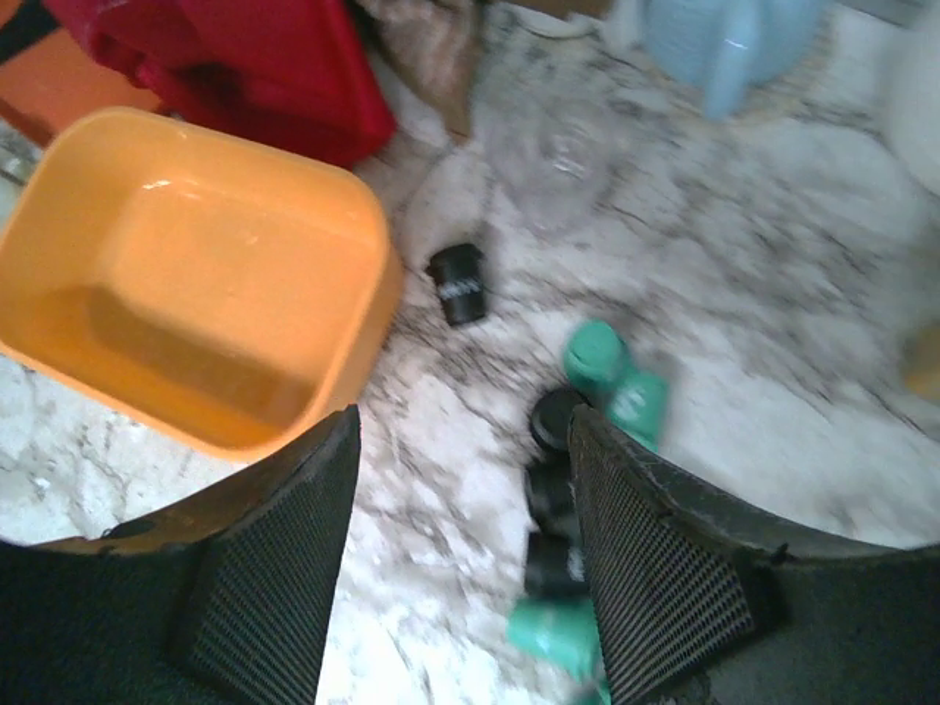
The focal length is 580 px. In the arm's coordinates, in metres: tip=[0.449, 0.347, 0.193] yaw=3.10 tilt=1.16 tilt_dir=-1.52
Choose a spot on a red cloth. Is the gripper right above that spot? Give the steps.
Red cloth: pixel (275, 74)
Going straight down, the gripper lands at: (523, 473)
Offset right in the image ≈ -0.153 m
Offset up in the image ≈ 0.254 m
Image right, in the arm's axes = (cos(yaw), sin(yaw)) = (cos(3.10), sin(3.10)) = (-0.999, 0.042)
Image up, in the arm's axes = (-sin(yaw), cos(yaw)) = (-0.042, -0.999)
Move = offset right × image right + offset up × image up = -0.153 × (-0.999, 0.042) + 0.254 × (-0.042, -0.999) = (0.142, -0.260) m
New position = tip + move = (0.449, 0.347) + (0.142, -0.260) = (0.591, 0.087) m
Distance to move = √(0.142² + (-0.260)²) = 0.296 m
Lined up (within 0.02 m)? 0.296 ≥ 0.02, so no
